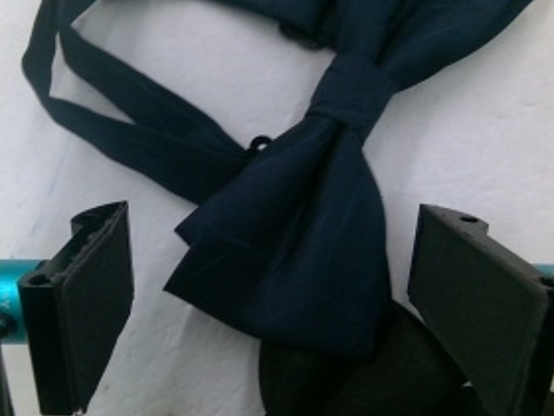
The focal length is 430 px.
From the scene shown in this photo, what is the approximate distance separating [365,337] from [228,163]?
5.3 centimetres

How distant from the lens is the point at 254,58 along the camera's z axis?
0.402 feet

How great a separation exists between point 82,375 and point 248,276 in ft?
0.141

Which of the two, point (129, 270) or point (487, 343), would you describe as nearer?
point (487, 343)

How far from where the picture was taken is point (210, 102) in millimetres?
122

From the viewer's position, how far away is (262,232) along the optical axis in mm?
100

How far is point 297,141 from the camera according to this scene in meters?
0.100

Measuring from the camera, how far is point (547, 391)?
0.219ft

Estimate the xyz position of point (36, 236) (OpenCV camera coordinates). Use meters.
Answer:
(-0.072, 0.009, 0.121)

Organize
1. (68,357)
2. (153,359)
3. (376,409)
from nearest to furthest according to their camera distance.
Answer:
(68,357) → (376,409) → (153,359)

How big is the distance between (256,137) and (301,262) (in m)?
0.040

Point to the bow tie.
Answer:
(295, 260)

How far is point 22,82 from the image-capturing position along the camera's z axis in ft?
0.410

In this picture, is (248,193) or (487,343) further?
(248,193)

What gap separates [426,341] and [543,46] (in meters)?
0.083

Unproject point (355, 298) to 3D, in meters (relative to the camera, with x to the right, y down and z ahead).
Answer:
(0.017, 0.020, 0.099)

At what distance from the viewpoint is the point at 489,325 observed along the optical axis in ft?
0.240

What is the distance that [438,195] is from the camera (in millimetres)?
118
